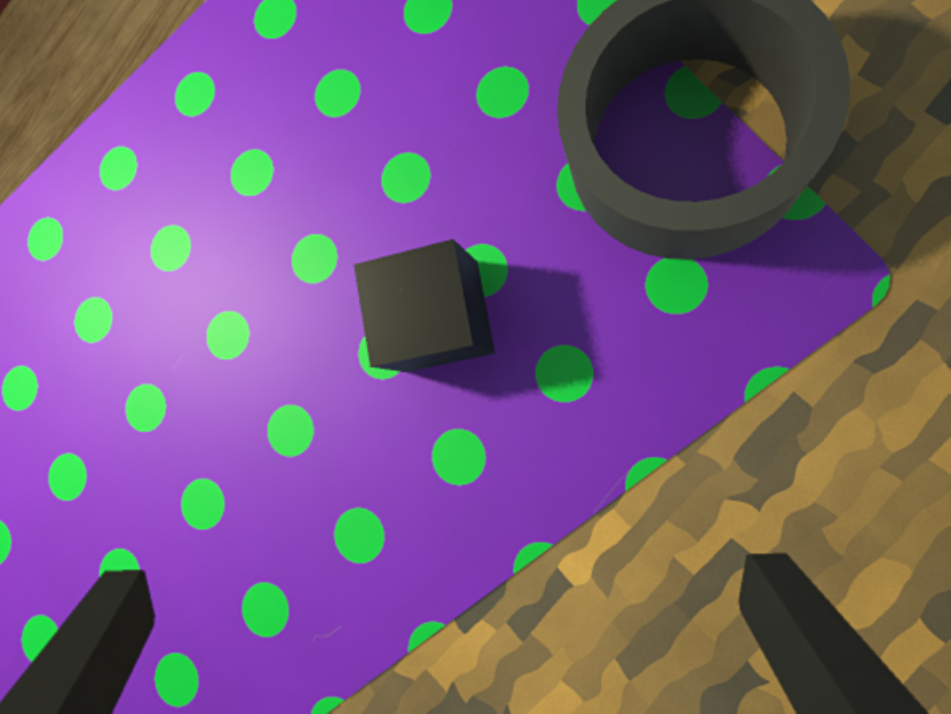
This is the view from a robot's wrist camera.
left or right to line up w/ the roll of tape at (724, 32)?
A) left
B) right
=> B
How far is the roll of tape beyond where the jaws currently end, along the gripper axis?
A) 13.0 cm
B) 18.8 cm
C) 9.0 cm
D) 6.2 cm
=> B
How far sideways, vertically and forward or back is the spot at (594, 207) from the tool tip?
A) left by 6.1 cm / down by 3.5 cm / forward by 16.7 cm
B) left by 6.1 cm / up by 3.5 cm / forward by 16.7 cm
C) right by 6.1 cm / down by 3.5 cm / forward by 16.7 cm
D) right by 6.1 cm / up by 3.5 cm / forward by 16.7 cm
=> D
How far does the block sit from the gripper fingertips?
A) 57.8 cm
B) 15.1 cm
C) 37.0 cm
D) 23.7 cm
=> B
